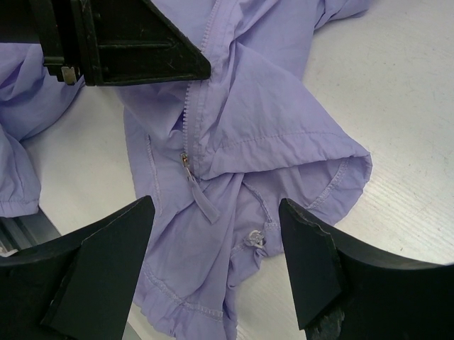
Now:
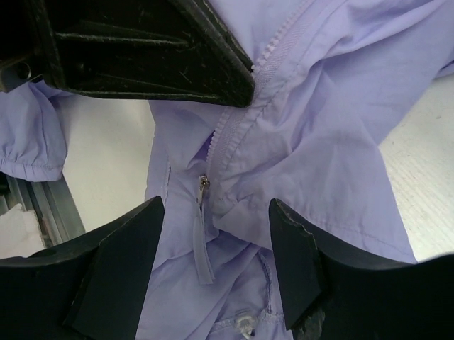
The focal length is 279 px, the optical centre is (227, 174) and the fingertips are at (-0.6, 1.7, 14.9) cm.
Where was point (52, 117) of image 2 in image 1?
[24, 157]
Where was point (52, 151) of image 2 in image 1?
[27, 187]
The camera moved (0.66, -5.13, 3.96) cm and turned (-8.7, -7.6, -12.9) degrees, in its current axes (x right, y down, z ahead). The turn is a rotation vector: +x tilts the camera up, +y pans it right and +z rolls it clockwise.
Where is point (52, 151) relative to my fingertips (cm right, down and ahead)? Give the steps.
Same point in image 1: (27, 187)
Lens distortion: small
Corrected for the turn = (27, 187) rotated by (8.7, 7.6, 12.9) degrees = (82, 107)
Shift in y = 107 - 151 = -44 px
Pixels from centre = 107 - 174 = -67 px
Depth = (focal length · move down - pixels from centre · move ahead) / shift = (279 · (-5.13) - (-67) · 3.96) / (-44) = (-1431.27 - (-265.32)) / (-44) = -1165.95 / (-44) = 26.5 cm
Right of the camera ≈ -16.8 cm
Down from the camera ≈ -2.1 cm
Offset = (right, down, depth) - fingertips = (-16.8, -2.1, 26.5) - (-0.6, 1.7, 14.9) = (-16.2, -3.8, 11.6) cm
Would closing now pinch that exact spot? no
